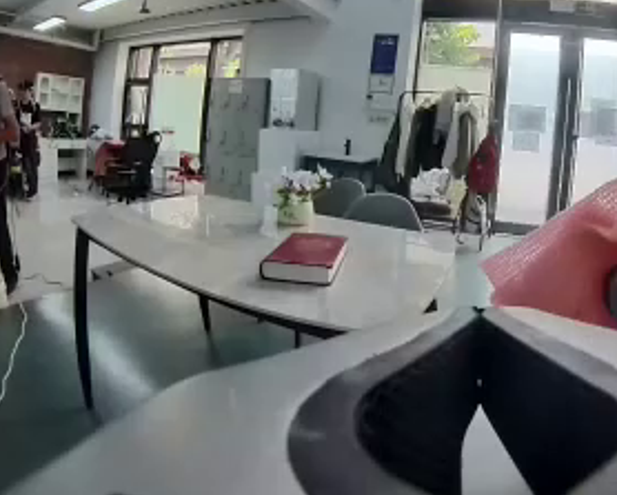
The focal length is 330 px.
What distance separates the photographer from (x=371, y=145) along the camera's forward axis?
143.01 inches

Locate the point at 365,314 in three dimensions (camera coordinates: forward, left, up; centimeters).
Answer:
(66.0, -10.0, -12.7)

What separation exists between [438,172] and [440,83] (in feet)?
3.557

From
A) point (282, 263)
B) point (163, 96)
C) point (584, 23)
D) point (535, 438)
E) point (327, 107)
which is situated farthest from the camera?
point (163, 96)

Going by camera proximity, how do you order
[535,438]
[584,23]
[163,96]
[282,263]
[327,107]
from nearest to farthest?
[535,438], [282,263], [584,23], [327,107], [163,96]

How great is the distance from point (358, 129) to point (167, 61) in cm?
380.9

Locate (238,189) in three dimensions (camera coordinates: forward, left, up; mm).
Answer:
(4285, 845, 657)

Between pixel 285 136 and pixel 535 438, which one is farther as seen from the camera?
pixel 285 136

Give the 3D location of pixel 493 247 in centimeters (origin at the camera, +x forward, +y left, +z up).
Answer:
(300.7, -176.1, -7.7)

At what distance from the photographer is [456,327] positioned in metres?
0.095

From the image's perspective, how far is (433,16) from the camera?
9.983 ft

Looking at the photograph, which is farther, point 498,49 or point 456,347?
point 498,49

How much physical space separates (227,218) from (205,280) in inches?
20.76

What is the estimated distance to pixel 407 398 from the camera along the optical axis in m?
0.081

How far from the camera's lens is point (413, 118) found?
3.056m

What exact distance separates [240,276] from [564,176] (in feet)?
11.205

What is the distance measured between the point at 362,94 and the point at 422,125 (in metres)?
0.894

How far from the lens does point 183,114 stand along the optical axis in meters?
5.164

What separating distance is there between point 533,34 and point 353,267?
352.4 centimetres

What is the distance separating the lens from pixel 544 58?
251.3 centimetres

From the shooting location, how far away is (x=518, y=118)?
2.874m

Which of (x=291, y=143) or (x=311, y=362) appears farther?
(x=291, y=143)

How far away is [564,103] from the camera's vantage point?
2.520 metres
